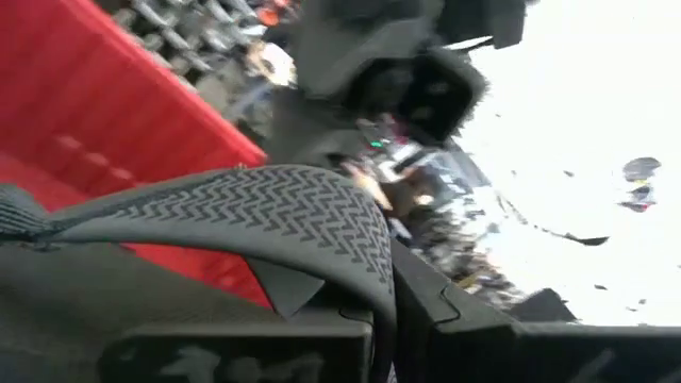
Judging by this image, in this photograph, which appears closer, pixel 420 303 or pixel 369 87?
pixel 420 303

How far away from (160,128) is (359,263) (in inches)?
16.48

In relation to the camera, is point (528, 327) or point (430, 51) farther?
point (430, 51)

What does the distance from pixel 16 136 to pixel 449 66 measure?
462mm

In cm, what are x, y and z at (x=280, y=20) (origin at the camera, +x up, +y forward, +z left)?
(109.1, 214.5, 38.5)

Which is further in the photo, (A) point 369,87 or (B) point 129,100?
(B) point 129,100

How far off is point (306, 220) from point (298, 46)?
107mm

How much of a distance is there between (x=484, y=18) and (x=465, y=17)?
0.01m

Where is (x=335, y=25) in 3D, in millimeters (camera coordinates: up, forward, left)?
(77, 156, 3)

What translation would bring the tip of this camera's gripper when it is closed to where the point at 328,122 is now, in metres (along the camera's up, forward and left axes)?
(0.059, 0.084, 0.018)

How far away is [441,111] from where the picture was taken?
21.0cm

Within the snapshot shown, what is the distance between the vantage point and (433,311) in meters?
0.06

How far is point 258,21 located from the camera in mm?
2085

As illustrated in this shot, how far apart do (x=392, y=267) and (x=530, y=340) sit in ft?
0.16

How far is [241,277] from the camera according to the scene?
1.600 ft

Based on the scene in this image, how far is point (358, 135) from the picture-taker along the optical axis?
0.20 metres

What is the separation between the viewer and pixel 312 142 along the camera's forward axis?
177 mm

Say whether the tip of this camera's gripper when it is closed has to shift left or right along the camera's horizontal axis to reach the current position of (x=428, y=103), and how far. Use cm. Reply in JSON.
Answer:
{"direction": "right", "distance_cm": 4.3}

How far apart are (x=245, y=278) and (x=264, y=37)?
210.6cm

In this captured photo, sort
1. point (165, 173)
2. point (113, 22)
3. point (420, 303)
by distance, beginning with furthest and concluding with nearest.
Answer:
point (165, 173) > point (113, 22) > point (420, 303)

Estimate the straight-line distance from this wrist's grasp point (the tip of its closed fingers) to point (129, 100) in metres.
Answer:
0.39

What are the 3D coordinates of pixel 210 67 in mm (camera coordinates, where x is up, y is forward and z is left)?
(811, 2179, 838)

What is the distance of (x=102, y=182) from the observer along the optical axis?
43.7cm

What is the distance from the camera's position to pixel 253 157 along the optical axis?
18.51 inches

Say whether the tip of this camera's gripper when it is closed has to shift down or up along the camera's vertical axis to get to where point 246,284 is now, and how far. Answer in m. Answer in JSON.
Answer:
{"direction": "down", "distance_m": 0.105}

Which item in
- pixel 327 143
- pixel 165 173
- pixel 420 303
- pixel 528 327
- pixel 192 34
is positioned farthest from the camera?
pixel 192 34

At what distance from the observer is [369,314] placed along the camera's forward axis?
2.47 inches
